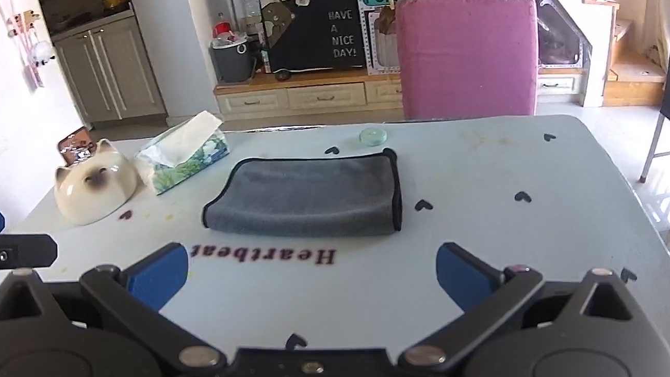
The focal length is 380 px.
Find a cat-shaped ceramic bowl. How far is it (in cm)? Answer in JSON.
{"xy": [93, 187], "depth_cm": 61.6}
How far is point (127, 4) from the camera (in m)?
2.24
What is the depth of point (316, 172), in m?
0.65
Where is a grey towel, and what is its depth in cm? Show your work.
Location: (268, 197)
Edges: (207, 204), (399, 190)
Size in pixels = √((399 − 207)² + (204 − 190)²) = 193 px
True size ≈ 29.9 cm
Depth = focal length × true size ÷ size in pixels = 380 × 29.9 ÷ 193 = 58.9 cm
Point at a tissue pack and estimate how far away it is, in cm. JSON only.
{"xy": [193, 145], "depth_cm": 69.9}
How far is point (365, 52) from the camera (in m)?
2.20
